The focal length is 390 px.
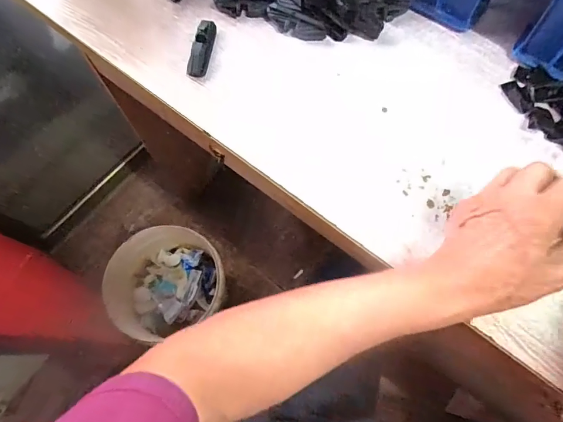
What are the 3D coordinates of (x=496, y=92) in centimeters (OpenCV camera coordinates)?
(23.1, -12.7, 42.2)

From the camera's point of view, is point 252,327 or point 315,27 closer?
point 252,327

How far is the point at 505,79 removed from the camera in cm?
42.5

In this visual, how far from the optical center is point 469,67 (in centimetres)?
43.4

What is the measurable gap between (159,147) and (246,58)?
740 mm

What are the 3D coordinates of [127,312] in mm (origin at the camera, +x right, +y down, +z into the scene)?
(-390, 258, 997)

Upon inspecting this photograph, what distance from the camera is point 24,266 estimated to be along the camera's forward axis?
1104mm

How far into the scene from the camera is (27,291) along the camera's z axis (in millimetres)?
1136

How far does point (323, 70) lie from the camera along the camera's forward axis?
1.462 feet

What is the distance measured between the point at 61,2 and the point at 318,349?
0.485m

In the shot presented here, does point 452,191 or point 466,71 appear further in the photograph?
point 466,71

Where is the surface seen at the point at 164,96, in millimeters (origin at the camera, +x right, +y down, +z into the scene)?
(-124, -122, 418)

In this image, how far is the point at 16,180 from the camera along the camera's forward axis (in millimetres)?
1319

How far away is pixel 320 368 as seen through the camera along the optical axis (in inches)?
12.44

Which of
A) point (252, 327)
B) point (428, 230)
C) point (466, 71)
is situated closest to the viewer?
point (252, 327)

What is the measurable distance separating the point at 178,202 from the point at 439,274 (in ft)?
3.230

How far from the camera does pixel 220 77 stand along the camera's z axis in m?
0.443

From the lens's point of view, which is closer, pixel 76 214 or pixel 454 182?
pixel 454 182

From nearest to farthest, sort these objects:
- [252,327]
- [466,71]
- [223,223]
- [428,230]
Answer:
1. [252,327]
2. [428,230]
3. [466,71]
4. [223,223]

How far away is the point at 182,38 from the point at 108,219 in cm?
91.0

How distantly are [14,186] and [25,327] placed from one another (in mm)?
479

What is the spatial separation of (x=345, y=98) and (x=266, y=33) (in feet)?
0.405

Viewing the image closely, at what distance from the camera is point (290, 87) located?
444 millimetres
